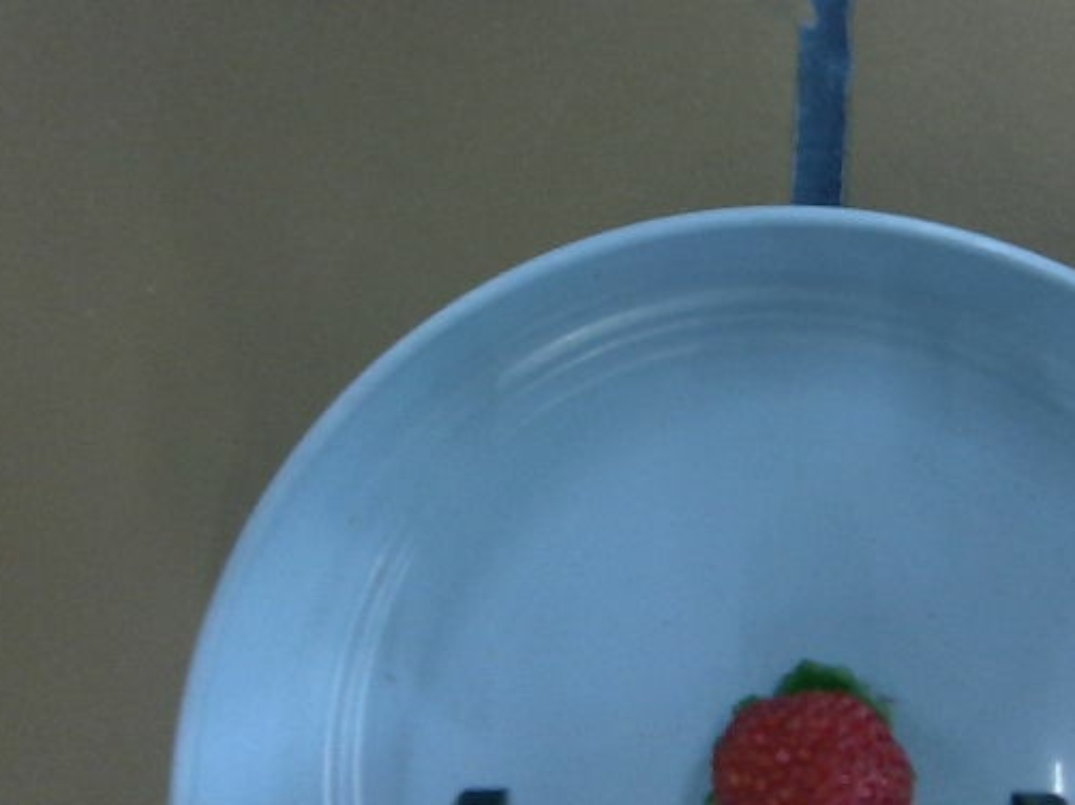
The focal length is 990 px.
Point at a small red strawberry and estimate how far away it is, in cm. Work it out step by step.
Pixel: (806, 746)
Endpoints: (724, 733), (891, 733)
Size in pixels = 891 − 724 = 167 px
Real size ≈ 2.8 cm
Distance = focal length × real size / size in pixels = 990 × 2.8 / 167 = 16.6 cm
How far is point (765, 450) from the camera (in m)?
0.175
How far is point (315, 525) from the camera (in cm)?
16.6
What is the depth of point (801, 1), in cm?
18.2
